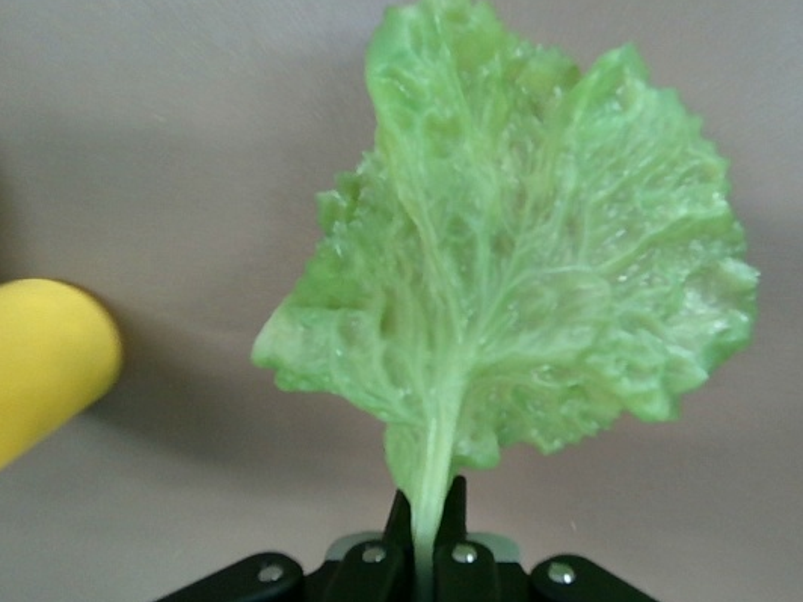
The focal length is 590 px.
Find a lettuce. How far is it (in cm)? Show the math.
Pixel: (529, 275)
Opposite edges: (294, 390), (680, 103)
Size in the image = √((680 − 294)² + (390 − 103)²) = 481 px
Physical size ≈ 11.9 cm
Depth = focal length × physical size / size in the image = 590 × 11.9 / 481 = 14.6 cm
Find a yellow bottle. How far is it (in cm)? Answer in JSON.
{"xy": [53, 338], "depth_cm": 17.5}
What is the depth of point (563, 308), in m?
0.141
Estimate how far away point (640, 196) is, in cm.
13.9
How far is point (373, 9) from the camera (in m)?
0.169
